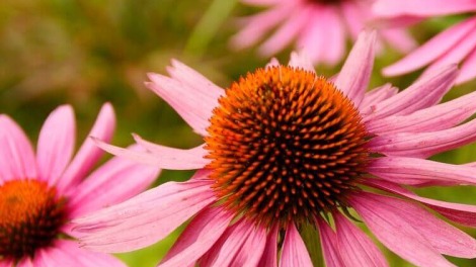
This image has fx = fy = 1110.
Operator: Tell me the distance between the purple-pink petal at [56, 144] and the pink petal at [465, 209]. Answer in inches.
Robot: roughly 4.5 in
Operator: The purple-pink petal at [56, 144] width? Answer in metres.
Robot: roughly 0.009 m
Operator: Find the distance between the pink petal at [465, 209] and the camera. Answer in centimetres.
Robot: roughly 21.5 cm
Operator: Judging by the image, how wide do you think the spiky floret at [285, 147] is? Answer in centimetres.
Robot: roughly 3.3 cm
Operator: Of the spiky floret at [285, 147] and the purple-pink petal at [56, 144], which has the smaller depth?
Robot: the spiky floret
